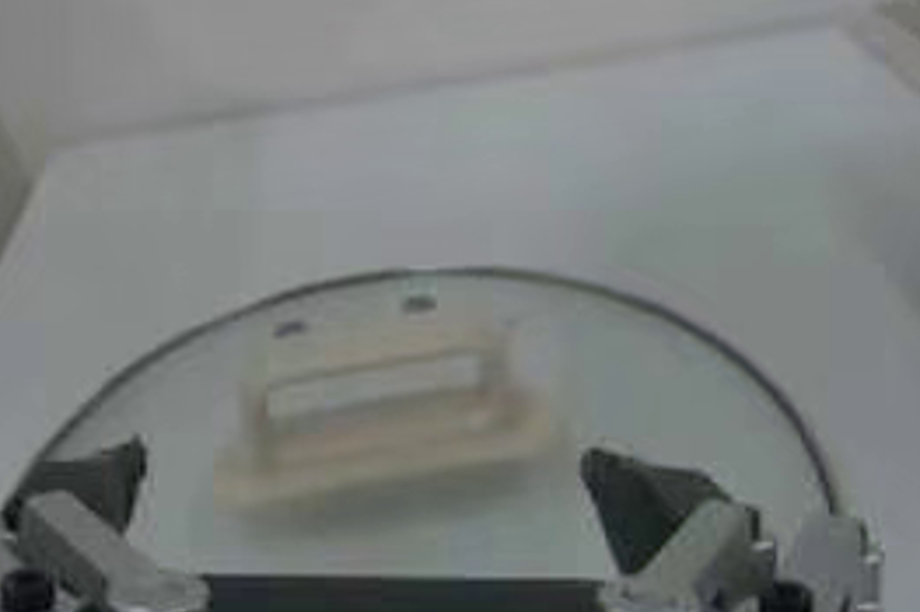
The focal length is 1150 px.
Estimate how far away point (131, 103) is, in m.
0.717
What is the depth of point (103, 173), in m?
0.671
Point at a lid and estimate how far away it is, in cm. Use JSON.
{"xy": [369, 421], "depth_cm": 37.0}
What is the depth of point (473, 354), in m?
0.361
